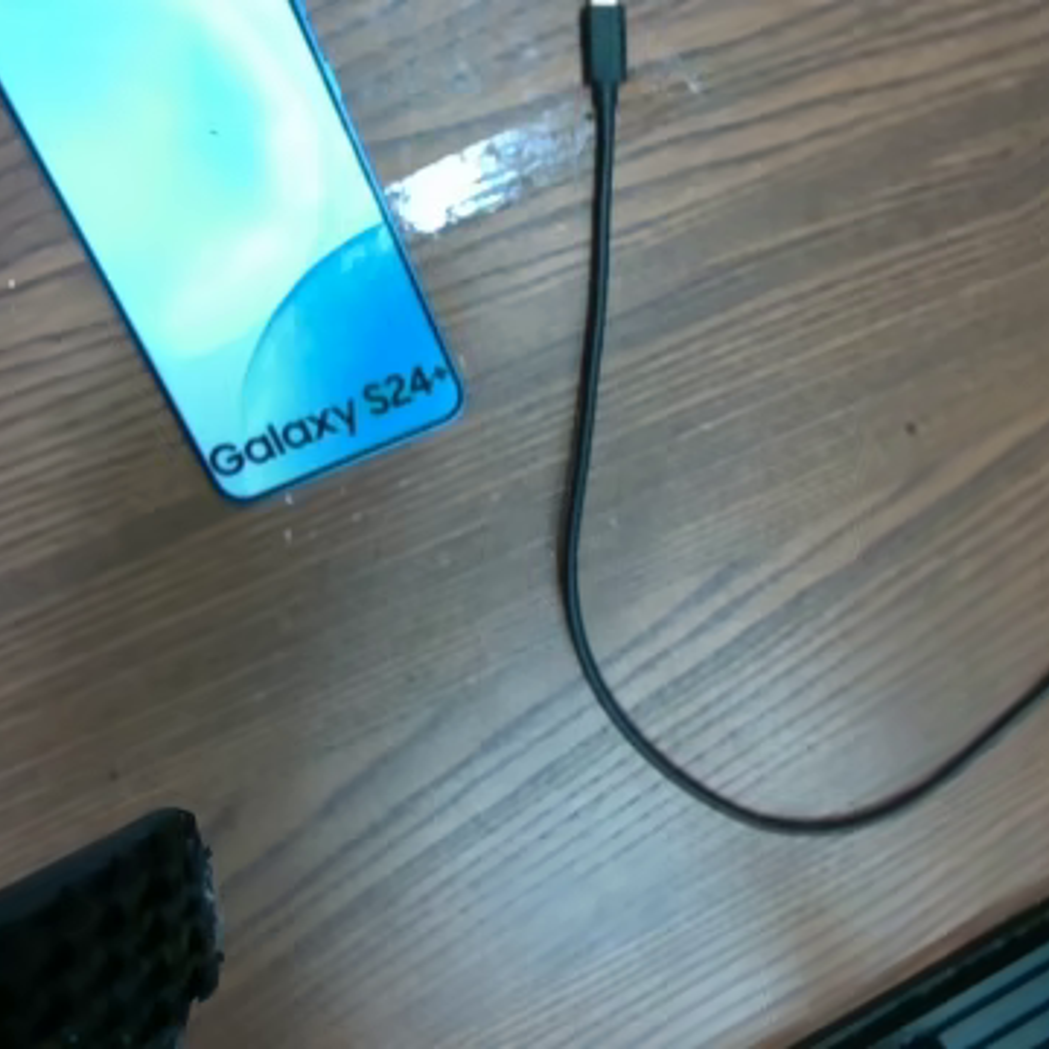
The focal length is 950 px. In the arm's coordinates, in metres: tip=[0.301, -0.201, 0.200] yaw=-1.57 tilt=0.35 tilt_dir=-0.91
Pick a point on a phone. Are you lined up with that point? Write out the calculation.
Phone: at (173, 91)
Where the gripper would land: (475, 476)
Gap right in the image: about -0.073 m
Gap up in the image: about 0.103 m
Image right, in the arm's axes = (cos(yaw), sin(yaw)) = (cos(-1.57), sin(-1.57)) = (0.001, -1.000)
Image up, in the arm's axes = (-sin(yaw), cos(yaw)) = (1.000, 0.001)
Move = gap right * image right + gap up * image up = -0.073 * (0.001, -1.000) + 0.103 * (1.000, 0.001) = (0.103, 0.073) m
Target = tip + move = (0.301, -0.201) + (0.103, 0.073) = (0.404, -0.128) m
Length of the move = sqrt(0.103^2 + 0.073^2) = 0.126 m
Lined up (within 0.02 m)? 0.126 >= 0.02, so no
